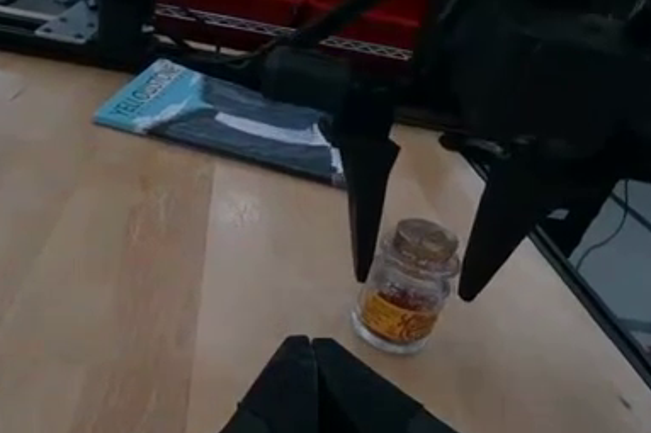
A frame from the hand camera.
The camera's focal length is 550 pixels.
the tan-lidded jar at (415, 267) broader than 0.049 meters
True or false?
false
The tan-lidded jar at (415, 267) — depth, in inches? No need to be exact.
10 inches
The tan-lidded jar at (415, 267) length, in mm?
65 millimeters
